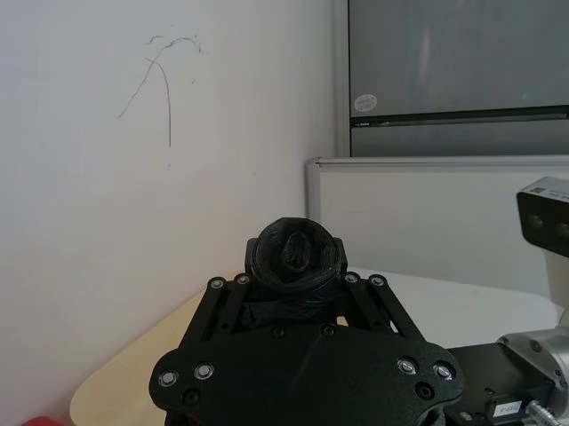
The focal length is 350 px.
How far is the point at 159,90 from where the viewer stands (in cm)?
41.6

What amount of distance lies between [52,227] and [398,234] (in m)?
0.65

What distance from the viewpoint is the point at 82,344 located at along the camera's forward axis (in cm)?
39.0

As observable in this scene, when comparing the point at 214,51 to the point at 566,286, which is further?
the point at 214,51

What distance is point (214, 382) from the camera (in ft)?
0.34

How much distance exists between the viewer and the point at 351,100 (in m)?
0.94

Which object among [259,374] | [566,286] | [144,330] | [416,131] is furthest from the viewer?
[416,131]

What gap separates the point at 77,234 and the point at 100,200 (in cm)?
4.2

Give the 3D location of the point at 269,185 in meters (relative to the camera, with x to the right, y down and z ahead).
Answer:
(-0.027, -0.056, 0.692)

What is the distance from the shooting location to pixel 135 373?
43.7 centimetres

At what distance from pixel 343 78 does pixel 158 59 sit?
63.7cm

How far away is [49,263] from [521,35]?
0.96m

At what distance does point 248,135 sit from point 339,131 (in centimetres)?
44.1

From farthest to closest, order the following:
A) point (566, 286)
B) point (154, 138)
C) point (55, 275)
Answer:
point (154, 138), point (55, 275), point (566, 286)

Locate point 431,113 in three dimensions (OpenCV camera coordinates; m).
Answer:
(0.370, -0.253, 0.869)

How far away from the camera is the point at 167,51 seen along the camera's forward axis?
0.42 metres

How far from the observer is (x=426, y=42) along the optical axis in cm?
83.2

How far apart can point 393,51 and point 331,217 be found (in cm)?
44.9

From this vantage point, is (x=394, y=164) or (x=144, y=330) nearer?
(x=144, y=330)

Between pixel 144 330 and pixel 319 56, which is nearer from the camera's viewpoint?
pixel 144 330

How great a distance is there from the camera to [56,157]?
0.33 meters

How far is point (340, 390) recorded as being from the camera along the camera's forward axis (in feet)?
0.33

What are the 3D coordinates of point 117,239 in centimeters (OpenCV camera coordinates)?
(-19.2, 2.9, 40.3)
